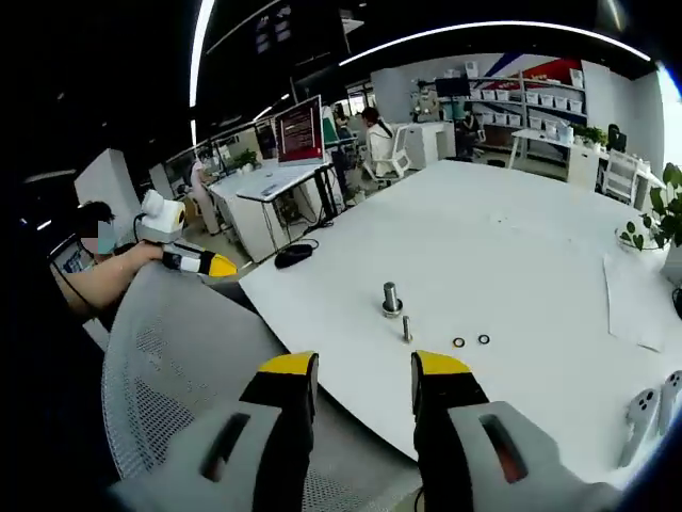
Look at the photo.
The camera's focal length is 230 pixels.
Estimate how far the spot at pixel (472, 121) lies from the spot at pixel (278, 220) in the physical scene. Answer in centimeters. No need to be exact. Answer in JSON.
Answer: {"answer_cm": 453}
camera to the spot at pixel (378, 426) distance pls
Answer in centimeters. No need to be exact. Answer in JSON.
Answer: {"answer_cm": 23}
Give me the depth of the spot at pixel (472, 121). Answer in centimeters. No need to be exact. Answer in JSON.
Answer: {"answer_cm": 381}
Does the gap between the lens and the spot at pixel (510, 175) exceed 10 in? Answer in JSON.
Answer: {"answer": true}
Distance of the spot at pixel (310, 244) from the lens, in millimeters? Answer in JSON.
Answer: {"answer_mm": 667}
